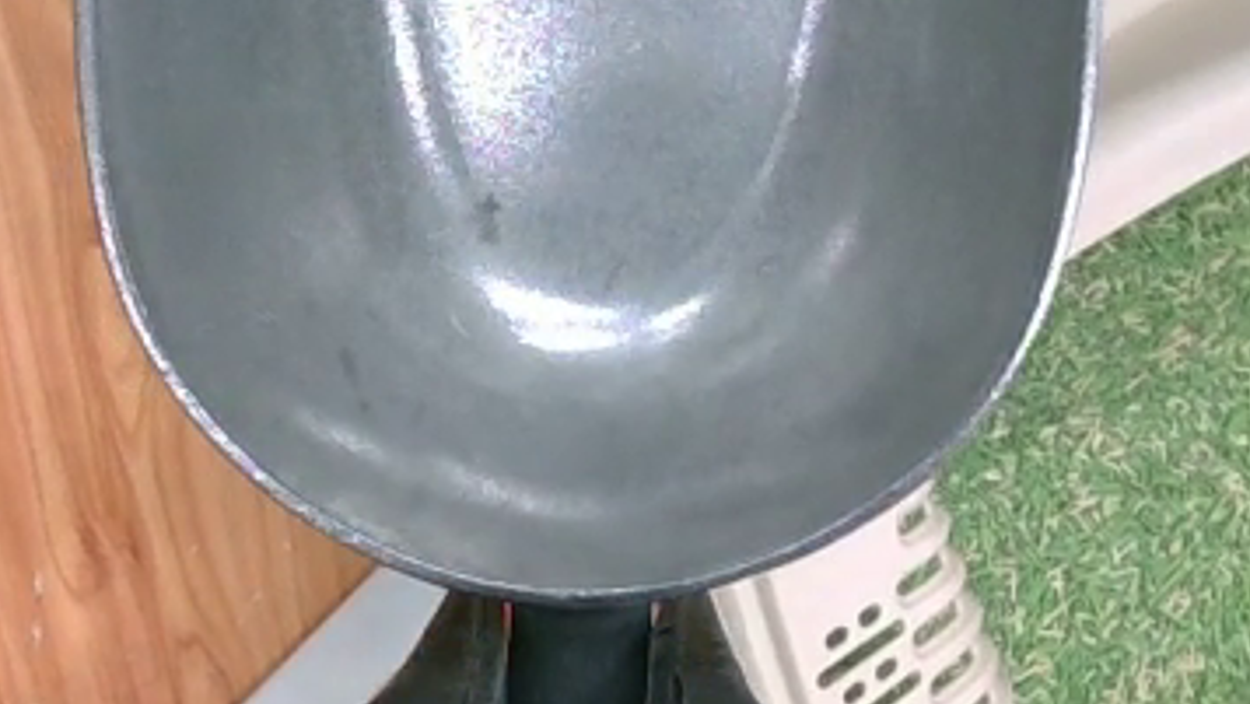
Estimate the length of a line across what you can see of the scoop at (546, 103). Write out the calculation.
True span ~ 7.9 cm
Endpoints: (85, 103), (1087, 103)
Span in the image = 1087 - 85 = 1002 px
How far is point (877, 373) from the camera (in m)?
0.121
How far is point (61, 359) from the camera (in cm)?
29.1
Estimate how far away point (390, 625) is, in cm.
32.1
